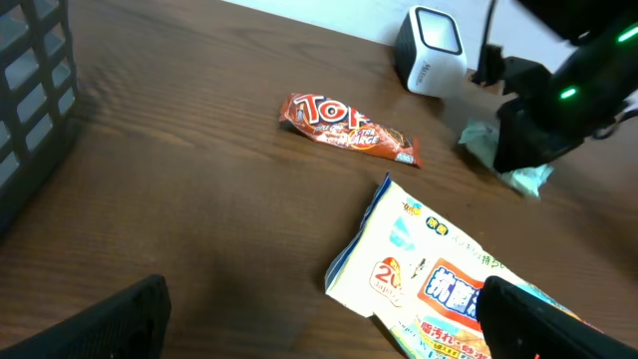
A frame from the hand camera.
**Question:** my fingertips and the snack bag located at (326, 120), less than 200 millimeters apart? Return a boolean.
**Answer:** False

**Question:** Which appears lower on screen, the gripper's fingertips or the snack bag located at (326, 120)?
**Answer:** The gripper's fingertips

